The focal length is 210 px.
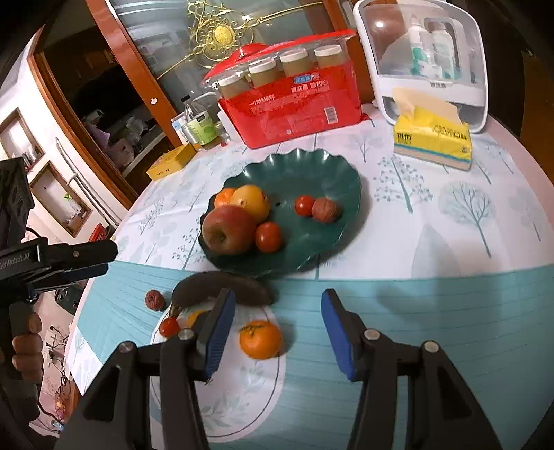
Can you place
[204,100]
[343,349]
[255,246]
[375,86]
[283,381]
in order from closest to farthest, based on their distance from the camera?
[343,349]
[283,381]
[255,246]
[375,86]
[204,100]

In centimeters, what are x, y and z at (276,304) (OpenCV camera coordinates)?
(-0.1, 6.9, 21.7)

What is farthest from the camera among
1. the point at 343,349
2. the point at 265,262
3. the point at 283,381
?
the point at 265,262

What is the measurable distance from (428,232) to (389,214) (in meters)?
0.054

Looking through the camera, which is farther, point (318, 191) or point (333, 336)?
point (318, 191)

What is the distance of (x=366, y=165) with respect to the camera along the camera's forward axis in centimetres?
29.9

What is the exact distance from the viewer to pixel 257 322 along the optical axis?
0.589 feet

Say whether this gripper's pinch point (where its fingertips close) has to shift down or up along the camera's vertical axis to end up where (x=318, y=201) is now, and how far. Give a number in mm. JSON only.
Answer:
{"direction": "up", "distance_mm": 79}

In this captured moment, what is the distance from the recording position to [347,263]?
0.707 ft

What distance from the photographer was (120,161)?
112.2 cm

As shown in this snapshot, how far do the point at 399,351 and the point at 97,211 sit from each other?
176.2 cm

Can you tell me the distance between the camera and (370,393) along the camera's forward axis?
4.7cm

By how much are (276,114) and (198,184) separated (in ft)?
0.789

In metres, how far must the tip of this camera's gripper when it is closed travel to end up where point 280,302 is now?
0.093

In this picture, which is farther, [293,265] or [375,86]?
[375,86]

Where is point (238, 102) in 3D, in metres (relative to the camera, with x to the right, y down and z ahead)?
(-0.079, -0.275, 0.357)

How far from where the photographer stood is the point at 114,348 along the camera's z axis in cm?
25.4

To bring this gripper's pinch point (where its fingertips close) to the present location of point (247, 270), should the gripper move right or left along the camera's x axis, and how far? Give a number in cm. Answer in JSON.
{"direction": "left", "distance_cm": 3.5}

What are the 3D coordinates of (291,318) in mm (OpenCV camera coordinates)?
(13, 80, 202)

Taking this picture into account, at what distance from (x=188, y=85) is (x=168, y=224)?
1.661ft

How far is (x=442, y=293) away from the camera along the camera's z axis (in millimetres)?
153

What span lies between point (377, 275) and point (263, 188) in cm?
22.5

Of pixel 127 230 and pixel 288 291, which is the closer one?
pixel 288 291

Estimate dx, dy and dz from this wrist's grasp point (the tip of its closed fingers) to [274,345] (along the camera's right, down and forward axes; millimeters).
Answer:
(-4, 57, 39)

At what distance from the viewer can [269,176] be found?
35.4 centimetres

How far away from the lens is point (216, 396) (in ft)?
0.557

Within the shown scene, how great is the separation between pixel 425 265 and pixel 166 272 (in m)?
0.367
